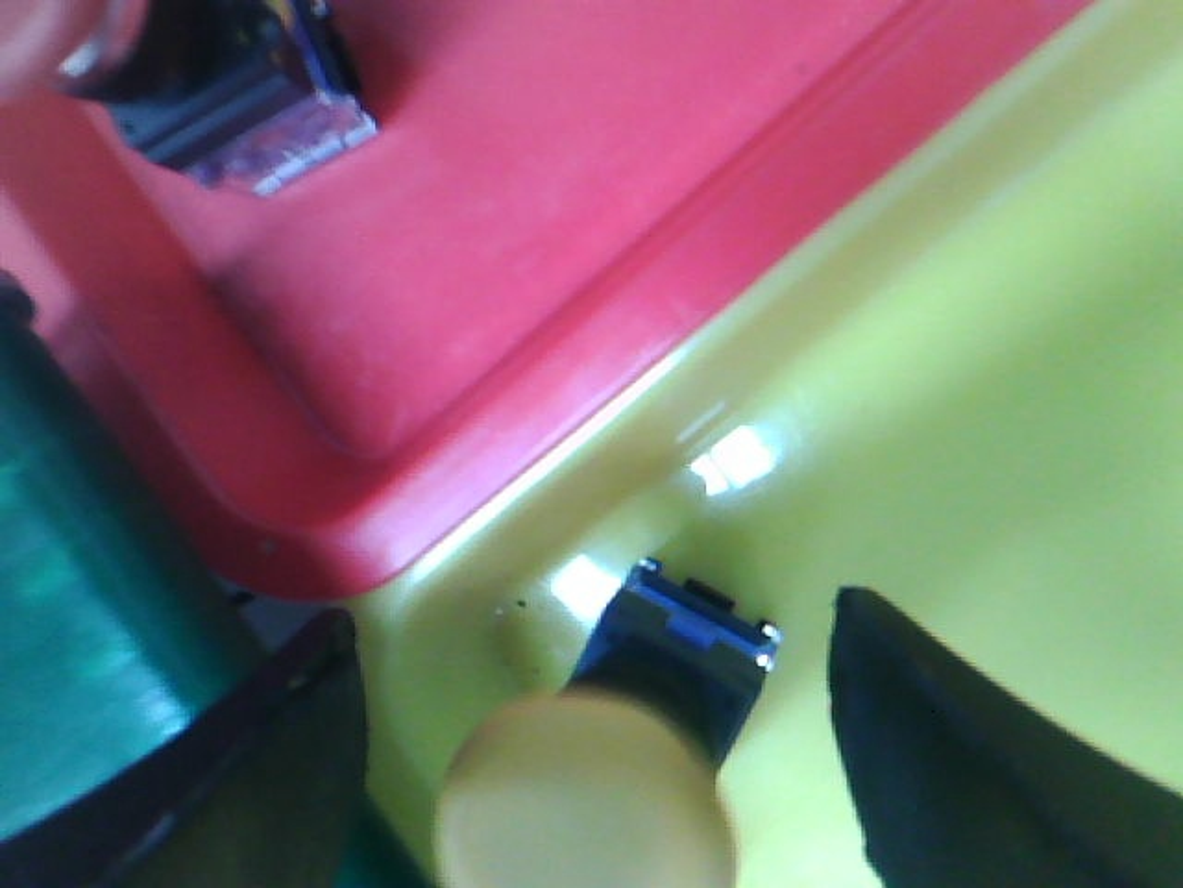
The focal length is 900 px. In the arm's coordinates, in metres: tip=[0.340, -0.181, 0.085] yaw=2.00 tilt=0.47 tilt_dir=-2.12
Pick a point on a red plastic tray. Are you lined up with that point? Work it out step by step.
Red plastic tray: pixel (329, 361)
Where the gripper would land: (603, 671)
Gap right in the picture ~ -0.068 m
Gap up in the picture ~ 0.048 m
Picture right, in the arm's axes = (cos(yaw), sin(yaw)) = (cos(2.00), sin(2.00)) = (-0.416, 0.909)
Picture up, in the arm's axes = (-sin(yaw), cos(yaw)) = (-0.909, -0.416)
Move = gap right * picture right + gap up * picture up = -0.068 * (-0.416, 0.909) + 0.048 * (-0.909, -0.416) = (-0.015, -0.082) m
Target = tip + move = (0.340, -0.181) + (-0.015, -0.082) = (0.325, -0.263) m
Length of the move = sqrt((-0.015)**2 + (-0.082)**2) = 0.083 m
Lined up (within 0.02 m)? 0.083 >= 0.02, so no
